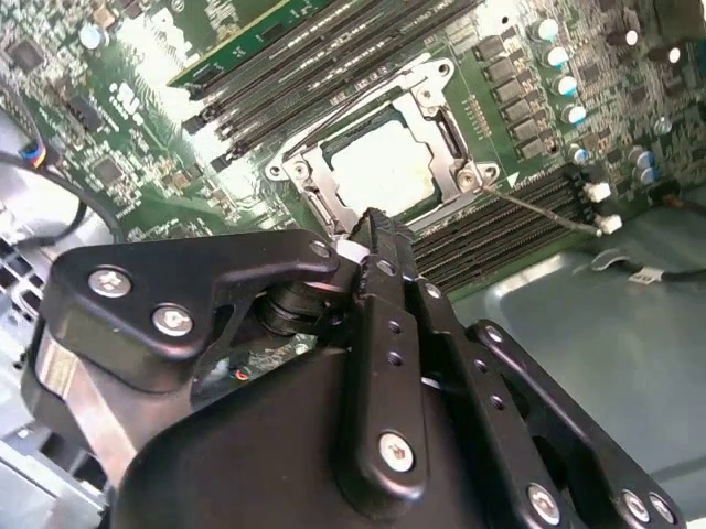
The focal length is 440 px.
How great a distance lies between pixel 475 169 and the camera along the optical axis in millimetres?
216

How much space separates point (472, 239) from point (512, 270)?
33 millimetres

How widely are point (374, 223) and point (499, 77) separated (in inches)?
3.90

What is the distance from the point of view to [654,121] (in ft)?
0.689

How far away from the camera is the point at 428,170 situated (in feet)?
0.704

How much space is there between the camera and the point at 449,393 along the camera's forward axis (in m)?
0.089

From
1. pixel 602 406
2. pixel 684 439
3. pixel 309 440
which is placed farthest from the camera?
pixel 602 406

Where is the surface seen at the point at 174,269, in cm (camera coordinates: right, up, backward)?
(-3.2, -0.1, -7.9)

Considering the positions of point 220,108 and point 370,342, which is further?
point 220,108

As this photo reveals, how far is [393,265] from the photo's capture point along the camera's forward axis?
0.422ft

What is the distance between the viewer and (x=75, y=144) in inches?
8.49

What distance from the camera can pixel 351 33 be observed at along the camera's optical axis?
0.190m

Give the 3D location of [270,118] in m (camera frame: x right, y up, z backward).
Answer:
(-0.038, 0.069, -0.208)

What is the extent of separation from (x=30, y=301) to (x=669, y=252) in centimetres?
33.5

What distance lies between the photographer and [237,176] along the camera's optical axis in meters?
0.223

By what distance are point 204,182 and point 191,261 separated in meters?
0.154

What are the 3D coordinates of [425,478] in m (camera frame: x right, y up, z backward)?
(0.010, -0.030, -0.061)

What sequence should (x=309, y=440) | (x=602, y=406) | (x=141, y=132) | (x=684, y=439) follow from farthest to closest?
(x=141, y=132), (x=602, y=406), (x=684, y=439), (x=309, y=440)

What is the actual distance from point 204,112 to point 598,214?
19.8cm

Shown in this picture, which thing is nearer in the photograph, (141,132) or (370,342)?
(370,342)

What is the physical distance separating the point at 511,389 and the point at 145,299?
0.275 ft

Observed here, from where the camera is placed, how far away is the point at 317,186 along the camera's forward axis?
221mm

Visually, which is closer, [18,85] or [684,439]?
[684,439]
